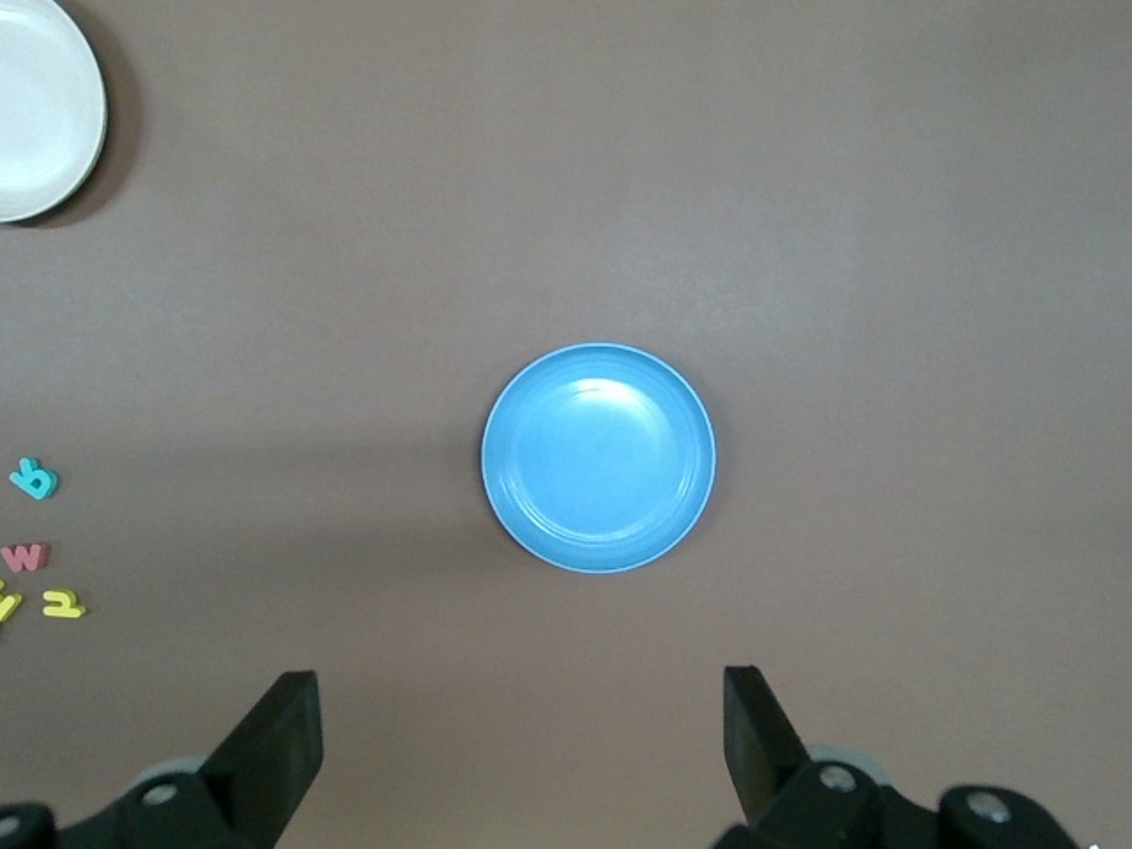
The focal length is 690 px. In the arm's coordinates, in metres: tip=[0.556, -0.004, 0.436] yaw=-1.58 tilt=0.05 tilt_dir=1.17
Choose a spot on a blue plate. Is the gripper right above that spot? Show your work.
Blue plate: pixel (598, 443)
Spot straight below the gripper: (574, 446)
Error right in the image ≈ 0.021 m
Error up in the image ≈ 0.003 m
Image right, in the arm's axes = (cos(yaw), sin(yaw)) = (cos(-1.58), sin(-1.58)) = (-0.009, -1.000)
Image up, in the arm's axes = (-sin(yaw), cos(yaw)) = (1.000, -0.009)
Move = error right × image right + error up × image up = 0.021 × (-0.009, -1.000) + 0.003 × (1.000, -0.009) = (0.003, -0.021) m
New position = tip + move = (0.556, -0.004) + (0.003, -0.021) = (0.559, -0.025) m
Distance to move = √(0.003² + (-0.021)²) = 0.021 m
Lined up (within 0.02 m)? 0.021 ≥ 0.02, so no
